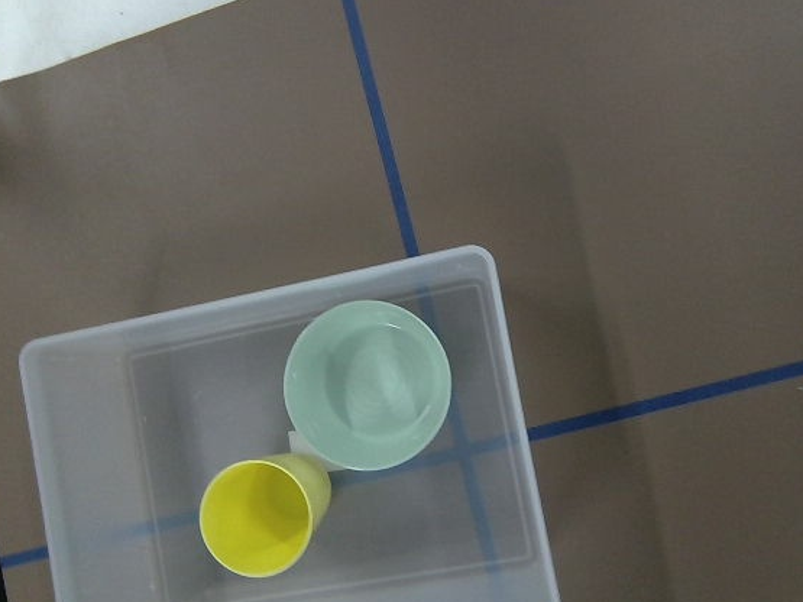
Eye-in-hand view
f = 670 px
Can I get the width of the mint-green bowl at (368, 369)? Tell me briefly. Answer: About 12.3 centimeters across.
